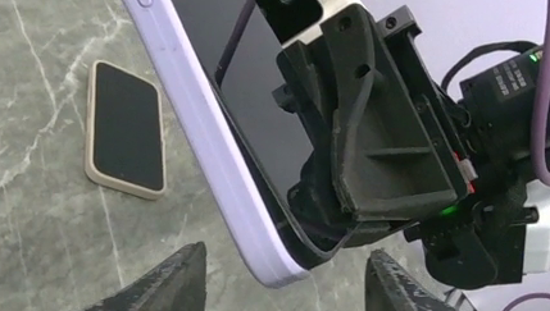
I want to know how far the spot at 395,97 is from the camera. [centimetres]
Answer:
24.2
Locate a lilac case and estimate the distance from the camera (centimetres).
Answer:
173,47, 14.4 centimetres
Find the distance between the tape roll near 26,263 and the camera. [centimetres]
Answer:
no tape roll in view
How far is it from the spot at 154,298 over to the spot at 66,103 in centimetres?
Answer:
45.7
